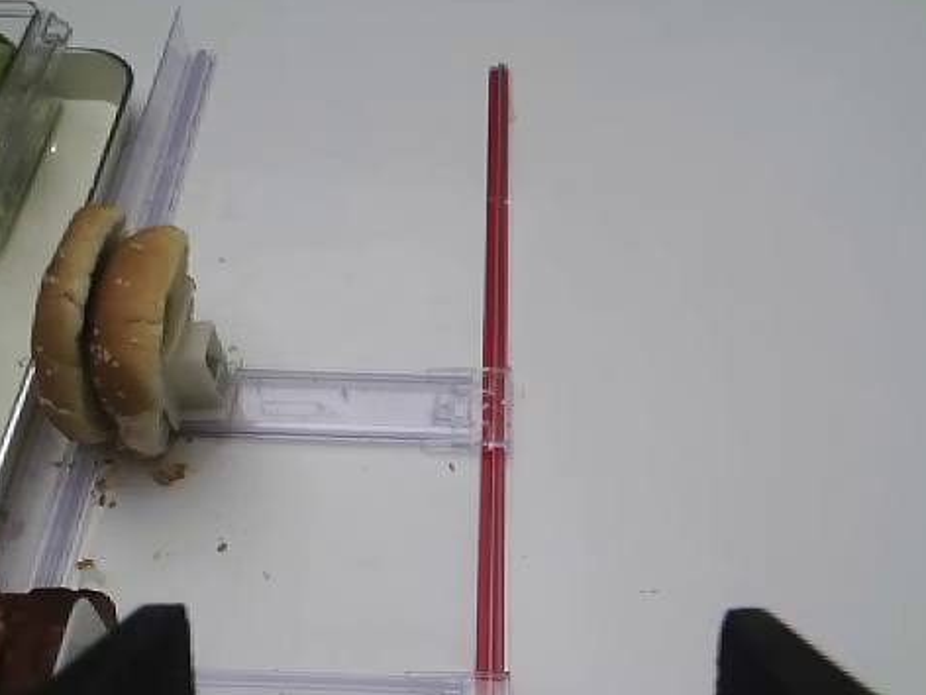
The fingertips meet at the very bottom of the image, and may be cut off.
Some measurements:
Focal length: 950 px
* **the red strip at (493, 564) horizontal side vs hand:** right
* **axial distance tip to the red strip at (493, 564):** 8.6 in
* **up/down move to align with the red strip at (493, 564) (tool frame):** 4.4 in down
